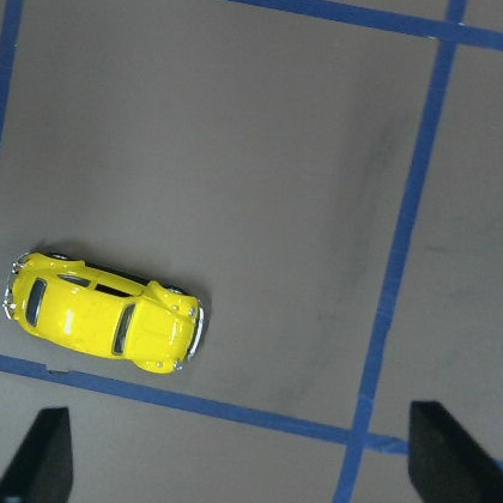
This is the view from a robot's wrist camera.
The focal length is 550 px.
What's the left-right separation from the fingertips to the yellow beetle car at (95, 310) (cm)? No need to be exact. left 7
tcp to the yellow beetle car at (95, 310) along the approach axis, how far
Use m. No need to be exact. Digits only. 0.14
